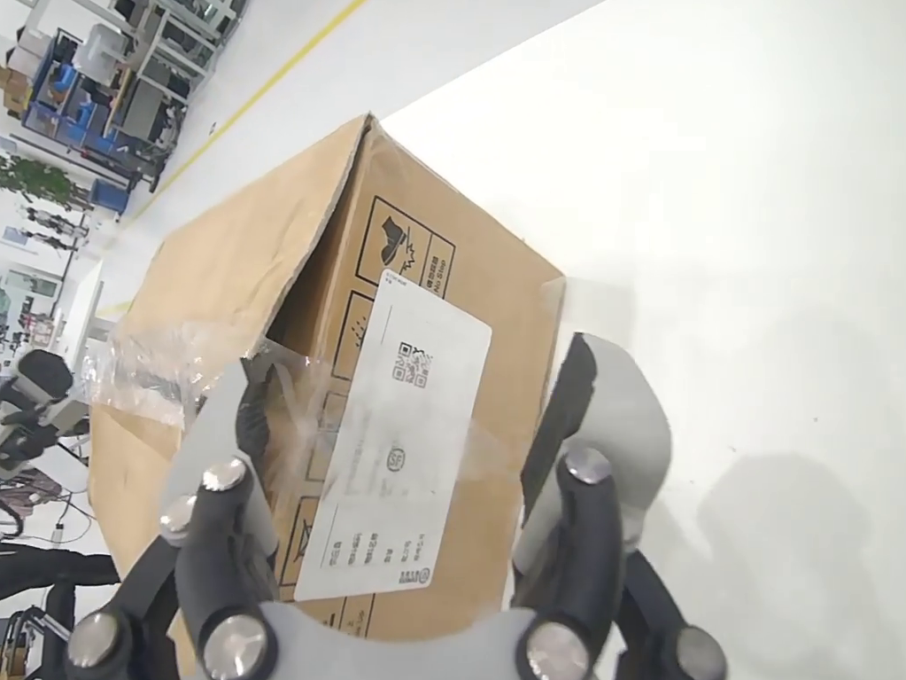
how far away is the cardboard box from the camera in this shot
In inches, please. -> Roughly 6.9in.
Before I go further, how long is the white label in inches? -> Roughly 5.2in.
Quick one: depth of the white label in inches? -> Roughly 7.1in.
